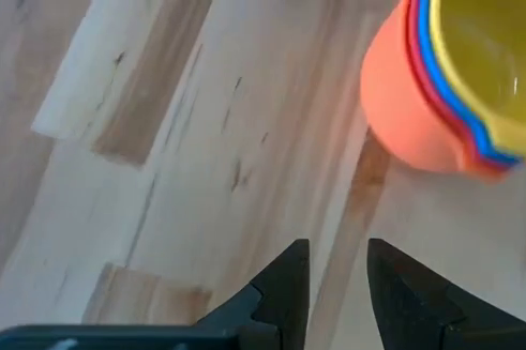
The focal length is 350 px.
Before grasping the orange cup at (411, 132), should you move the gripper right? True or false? True
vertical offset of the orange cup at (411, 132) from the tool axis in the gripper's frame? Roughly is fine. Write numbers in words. Up by three centimetres
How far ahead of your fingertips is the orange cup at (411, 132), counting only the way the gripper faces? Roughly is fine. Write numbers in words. Four centimetres
